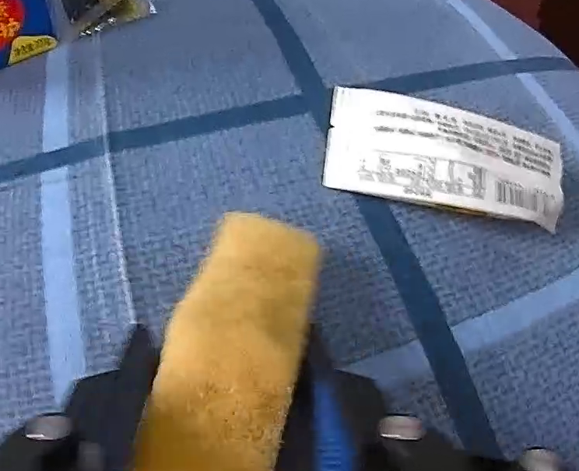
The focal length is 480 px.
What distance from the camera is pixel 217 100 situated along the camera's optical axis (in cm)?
18.1

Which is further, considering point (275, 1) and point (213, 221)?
point (275, 1)

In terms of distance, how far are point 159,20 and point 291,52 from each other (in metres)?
0.068

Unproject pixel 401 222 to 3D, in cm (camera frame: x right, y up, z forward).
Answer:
(3.7, 0.4, 15.7)

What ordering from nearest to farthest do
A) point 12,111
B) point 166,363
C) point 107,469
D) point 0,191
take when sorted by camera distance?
point 107,469 → point 166,363 → point 0,191 → point 12,111

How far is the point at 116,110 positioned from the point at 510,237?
0.153 metres

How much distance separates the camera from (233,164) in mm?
164

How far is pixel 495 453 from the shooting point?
0.381ft

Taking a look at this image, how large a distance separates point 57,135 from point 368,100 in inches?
4.54

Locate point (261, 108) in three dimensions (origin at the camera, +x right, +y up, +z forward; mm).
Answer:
(-10, 49, 180)

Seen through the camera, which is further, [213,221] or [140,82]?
[140,82]

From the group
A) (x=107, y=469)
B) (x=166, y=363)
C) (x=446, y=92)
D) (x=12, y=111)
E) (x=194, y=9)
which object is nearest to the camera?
(x=107, y=469)

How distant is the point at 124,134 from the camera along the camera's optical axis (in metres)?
0.167

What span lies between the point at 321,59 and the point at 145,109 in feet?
0.258

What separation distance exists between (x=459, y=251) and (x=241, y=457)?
0.099 meters

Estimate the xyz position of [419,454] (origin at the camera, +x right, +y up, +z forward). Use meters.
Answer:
(0.023, -0.037, 0.075)

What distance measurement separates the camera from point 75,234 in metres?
0.142

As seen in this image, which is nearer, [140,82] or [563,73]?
[140,82]

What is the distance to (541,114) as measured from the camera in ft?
0.617

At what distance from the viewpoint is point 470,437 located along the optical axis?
0.391 ft

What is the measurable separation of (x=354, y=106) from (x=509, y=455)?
4.74 inches

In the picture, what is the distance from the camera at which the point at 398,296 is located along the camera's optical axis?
142mm

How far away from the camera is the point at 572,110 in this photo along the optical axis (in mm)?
192
